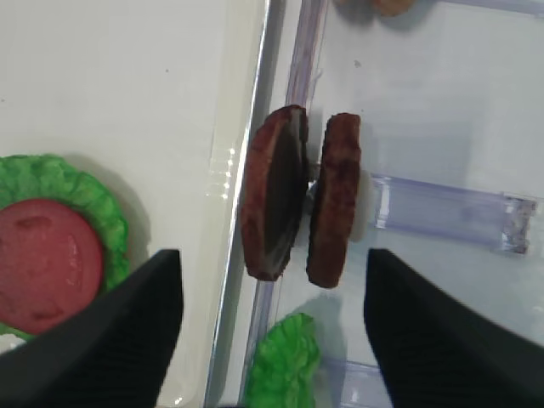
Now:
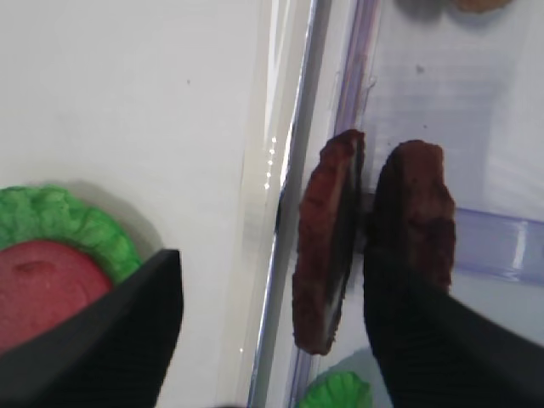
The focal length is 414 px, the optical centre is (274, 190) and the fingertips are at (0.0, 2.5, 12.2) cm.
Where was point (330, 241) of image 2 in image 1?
[267, 177]
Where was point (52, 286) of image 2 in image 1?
[47, 238]
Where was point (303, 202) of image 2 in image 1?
[249, 150]
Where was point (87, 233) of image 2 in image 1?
[78, 194]
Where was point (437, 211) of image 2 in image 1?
[345, 155]
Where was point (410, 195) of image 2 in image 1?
[329, 146]
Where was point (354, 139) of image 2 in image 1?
[293, 110]
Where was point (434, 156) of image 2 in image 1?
[350, 121]
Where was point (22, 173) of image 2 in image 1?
[24, 147]
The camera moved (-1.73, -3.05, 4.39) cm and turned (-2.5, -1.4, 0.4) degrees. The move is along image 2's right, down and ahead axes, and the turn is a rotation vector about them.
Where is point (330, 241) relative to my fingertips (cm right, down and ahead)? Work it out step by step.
In image 1: (267, 177)
Lens distortion: small
Without the rotation = (267, 177) rotated by (2.5, 1.4, -0.4) degrees = (277, 159)
Parallax in y = 159 - 241 = -82 px
Pixels from centre = 159 - 190 = -31 px
Depth = (focal length * move down - pixels from centre * move ahead) / parallax = (414 * (-3.05) - (-31) * 4.39) / (-82) = (-1262.7 - (-136.09)) / (-82) = -1126.61 / (-82) = 13.7 cm
Right of the camera = (x - centre x) * depth / focal length = (330 - 274) * 13.7 / 414 = 1.9 cm
Down from the camera = (y - centre y) * depth / focal length = (241 - 190) * 13.7 / 414 = 1.7 cm
Offset = (right, down, depth) - fingertips = (1.9, 1.7, 13.7) - (0.0, 2.5, 12.2) = (1.9, -0.8, 1.5) cm
Between the fingers? no
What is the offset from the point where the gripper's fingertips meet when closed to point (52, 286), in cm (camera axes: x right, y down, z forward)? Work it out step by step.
In image 1: (47, 238)
Lens distortion: small
Without the rotation = (47, 238) rotated by (2.5, 1.4, -0.4) degrees = (61, 221)
Parallax in y = 221 - 286 = -65 px
Pixels from centre = 221 - 190 = 31 px
Depth = (focal length * move down - pixels from centre * move ahead) / parallax = (414 * (-3.05) - 31 * 4.39) / (-65) = (-1262.7 - 136.09) / (-65) = -1398.79 / (-65) = 21.5 cm
Right of the camera: about -11.4 cm
Down from the camera: about 4.9 cm
Offset = (right, down, depth) - fingertips = (-11.4, 4.9, 21.5) - (0.0, 2.5, 12.2) = (-11.4, 2.4, 9.3) cm
Between the fingers? no
